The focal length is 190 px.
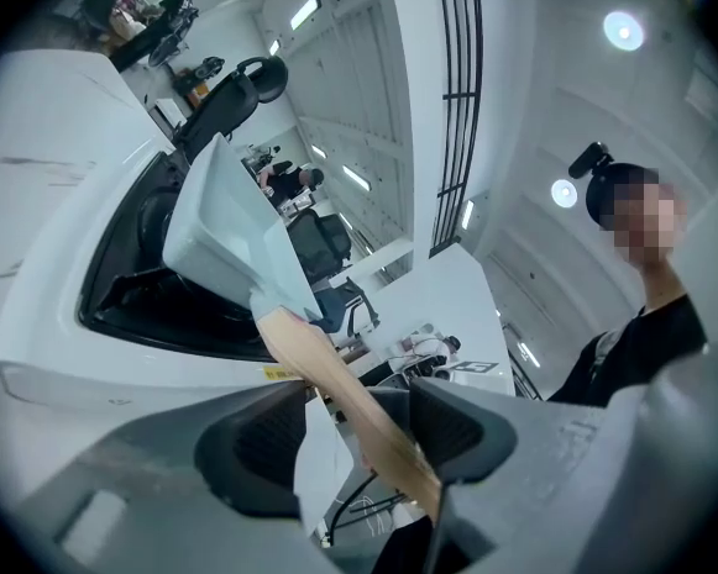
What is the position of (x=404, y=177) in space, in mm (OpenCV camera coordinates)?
(624, -1484, 2265)

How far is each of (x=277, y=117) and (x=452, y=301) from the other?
5.86 m

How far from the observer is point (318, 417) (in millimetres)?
305

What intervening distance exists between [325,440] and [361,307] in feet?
7.16

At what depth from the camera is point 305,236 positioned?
124.2 centimetres

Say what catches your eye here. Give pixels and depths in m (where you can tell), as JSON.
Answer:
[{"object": "stove", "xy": [122, 309]}, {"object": "handle", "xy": [326, 379], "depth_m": 0.074}]

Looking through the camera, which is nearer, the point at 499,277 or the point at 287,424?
the point at 287,424

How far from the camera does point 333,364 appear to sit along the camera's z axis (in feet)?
0.25

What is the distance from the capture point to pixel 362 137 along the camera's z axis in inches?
101.63

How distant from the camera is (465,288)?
3328 mm

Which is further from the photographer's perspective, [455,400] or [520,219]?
[520,219]

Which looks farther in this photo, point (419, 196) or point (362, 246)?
point (362, 246)

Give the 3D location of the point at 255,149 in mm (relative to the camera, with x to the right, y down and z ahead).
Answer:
(-2653, -3537, 3745)

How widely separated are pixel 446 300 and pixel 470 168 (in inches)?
93.28

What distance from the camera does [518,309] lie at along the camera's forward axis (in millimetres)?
4319

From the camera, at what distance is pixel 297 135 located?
3965mm

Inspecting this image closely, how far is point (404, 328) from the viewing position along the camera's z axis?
3210 millimetres

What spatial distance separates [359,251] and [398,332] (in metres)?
2.44
